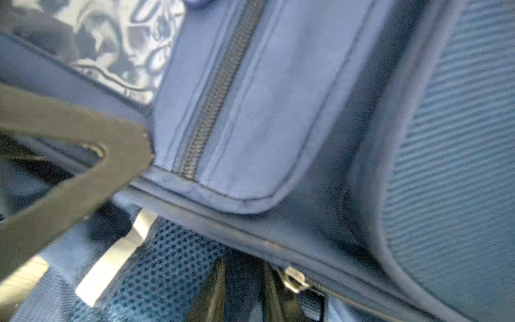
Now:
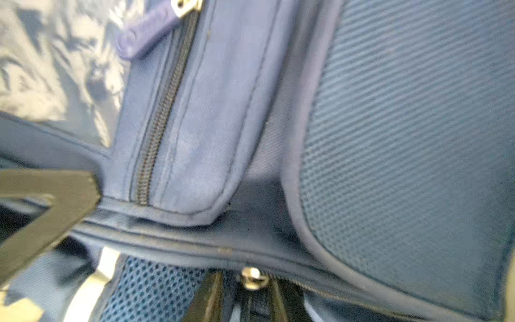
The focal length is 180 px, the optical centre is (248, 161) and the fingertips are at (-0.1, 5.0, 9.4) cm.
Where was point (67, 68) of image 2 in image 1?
[109, 4]
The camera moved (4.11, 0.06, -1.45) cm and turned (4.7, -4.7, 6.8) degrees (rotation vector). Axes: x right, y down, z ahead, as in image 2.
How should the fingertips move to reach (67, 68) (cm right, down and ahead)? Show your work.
Match in image 1: (109, 4)
Lens distortion: small
Without the rotation = (109, 4) rotated by (-4.7, 4.7, -6.8) degrees = (124, 50)
Disparity in x = 124 - 67 = 57 px
Pixels from centre = 124 - 248 = -124 px
Depth = (focal length · move right - pixels from centre · move ahead) / disparity = (180 · 4.11 - (-124) · (-1.45)) / 57 = (739.8 - 179.8) / 57 = 560 / 57 = 9.8 cm
Right of the camera ≈ -9.9 cm
Down from the camera ≈ -4.8 cm
Offset = (right, down, depth) - fingertips = (-9.9, -4.8, 9.8) - (-0.1, 5.0, 9.4) = (-9.8, -9.8, 0.4) cm
Between the fingers? no
